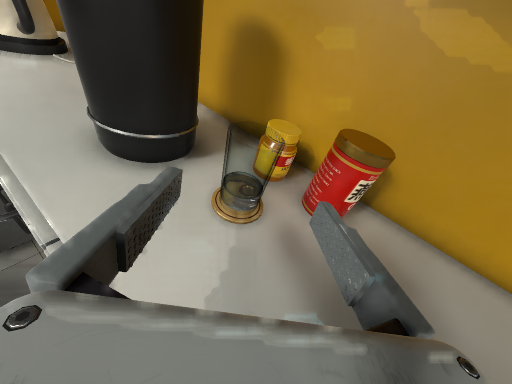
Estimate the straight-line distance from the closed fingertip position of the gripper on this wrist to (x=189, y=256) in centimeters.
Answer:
12.2

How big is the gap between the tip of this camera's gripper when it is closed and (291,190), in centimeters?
22.2

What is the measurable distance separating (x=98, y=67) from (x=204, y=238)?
0.757 ft

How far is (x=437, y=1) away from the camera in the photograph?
0.233 m

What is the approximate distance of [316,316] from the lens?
20.6 centimetres

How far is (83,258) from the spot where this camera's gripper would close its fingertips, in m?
0.101

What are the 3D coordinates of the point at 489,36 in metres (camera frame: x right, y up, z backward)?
(0.268, 0.179, -0.222)

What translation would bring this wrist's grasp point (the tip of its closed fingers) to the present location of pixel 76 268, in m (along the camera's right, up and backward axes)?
(-0.048, -0.017, 0.091)

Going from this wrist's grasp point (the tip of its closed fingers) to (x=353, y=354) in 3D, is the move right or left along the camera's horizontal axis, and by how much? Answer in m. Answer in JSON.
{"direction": "right", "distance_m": 0.025}

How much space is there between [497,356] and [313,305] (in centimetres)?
23.0

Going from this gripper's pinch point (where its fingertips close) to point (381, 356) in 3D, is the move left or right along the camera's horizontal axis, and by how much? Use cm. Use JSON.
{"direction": "right", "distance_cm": 3.2}

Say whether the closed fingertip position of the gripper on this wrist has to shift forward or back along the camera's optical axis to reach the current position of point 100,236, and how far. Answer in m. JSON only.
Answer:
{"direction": "back", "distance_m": 0.080}

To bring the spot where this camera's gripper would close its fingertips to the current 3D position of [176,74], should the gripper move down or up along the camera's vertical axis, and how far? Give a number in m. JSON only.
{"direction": "up", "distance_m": 0.155}

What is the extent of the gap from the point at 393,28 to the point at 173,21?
285 mm

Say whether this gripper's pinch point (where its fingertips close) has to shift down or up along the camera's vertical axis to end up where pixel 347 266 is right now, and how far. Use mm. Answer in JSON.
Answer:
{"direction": "down", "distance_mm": 34}

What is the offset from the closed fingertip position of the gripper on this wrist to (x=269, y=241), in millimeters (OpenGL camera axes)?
(22, -62, -115)

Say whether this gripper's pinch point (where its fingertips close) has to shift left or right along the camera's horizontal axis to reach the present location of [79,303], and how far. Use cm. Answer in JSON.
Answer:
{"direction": "left", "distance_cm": 3.1}

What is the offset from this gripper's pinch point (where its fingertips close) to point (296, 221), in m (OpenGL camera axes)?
(0.067, -0.041, -0.156)

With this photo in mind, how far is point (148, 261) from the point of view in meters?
0.202

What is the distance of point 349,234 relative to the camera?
0.368 ft
